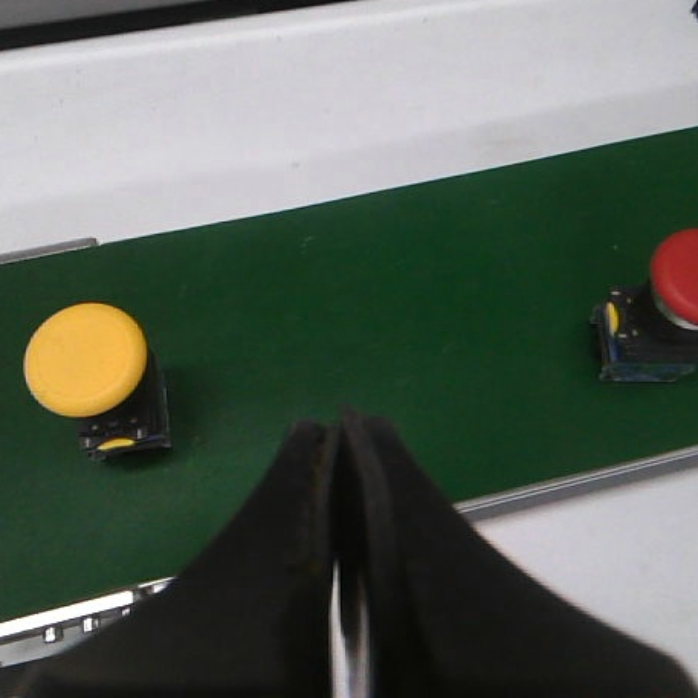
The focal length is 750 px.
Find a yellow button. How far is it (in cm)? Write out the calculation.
Position in the image: (86, 353)
Opposite edges: (25, 359), (145, 359)
Apparent span = 145 - 25 = 120 px
Physical span ≈ 4.0 cm
Depth = focal length · physical span / apparent span = 750 · 4.0 / 120 = 25.0 cm
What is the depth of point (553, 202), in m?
0.354
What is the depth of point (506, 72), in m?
0.470
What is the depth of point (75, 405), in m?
0.250
